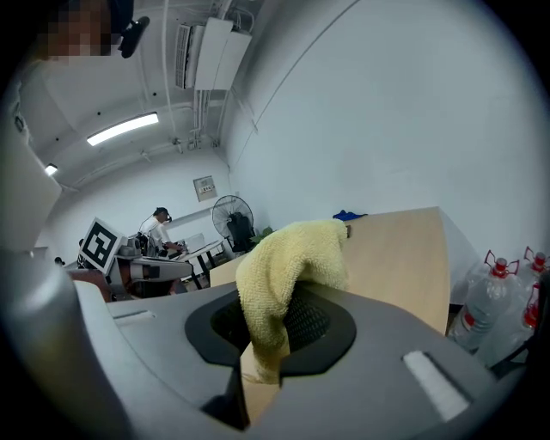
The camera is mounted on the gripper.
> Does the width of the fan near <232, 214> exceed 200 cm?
No
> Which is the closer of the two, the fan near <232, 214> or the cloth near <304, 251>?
The cloth
